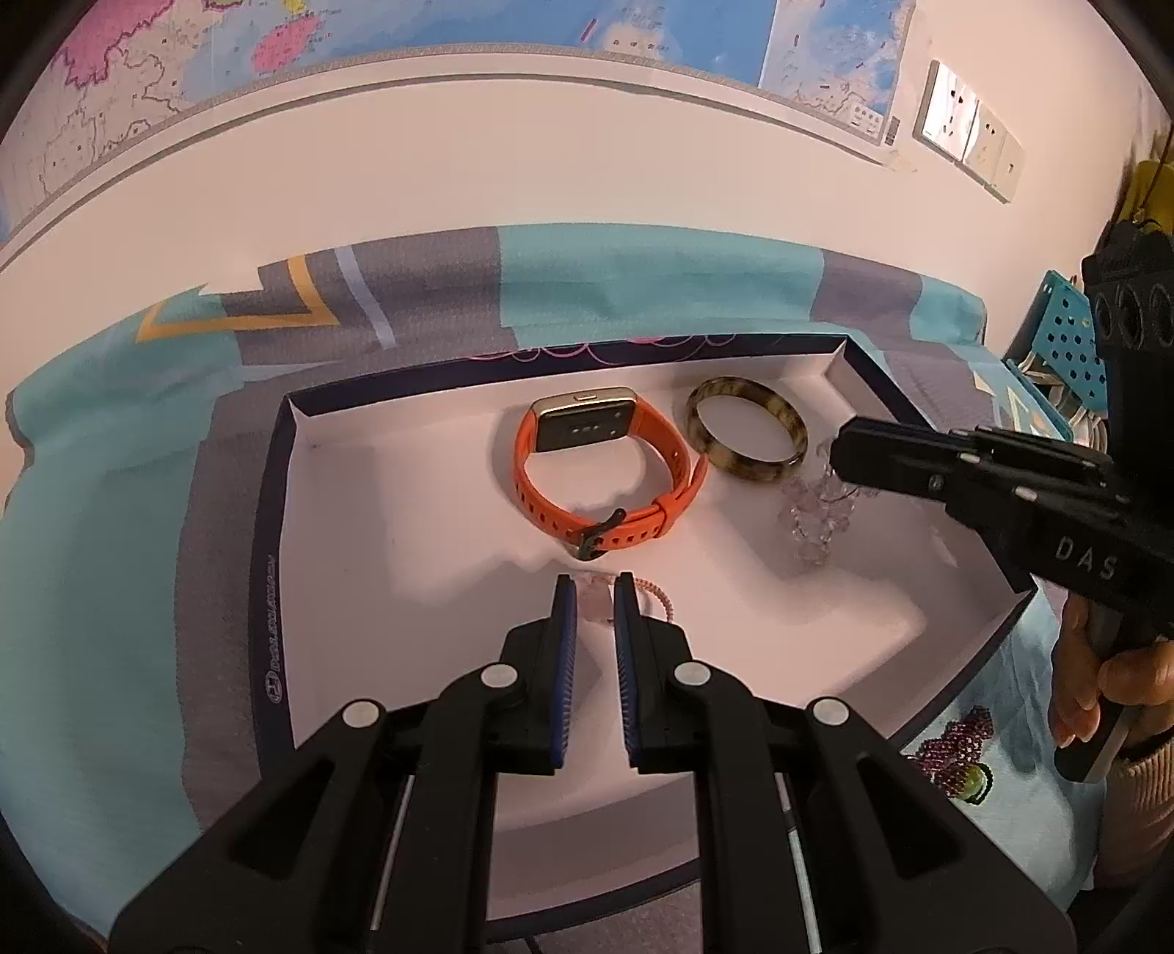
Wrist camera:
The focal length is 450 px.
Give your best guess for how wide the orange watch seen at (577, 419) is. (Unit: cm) 6.6
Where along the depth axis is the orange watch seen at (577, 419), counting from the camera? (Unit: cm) 17.2
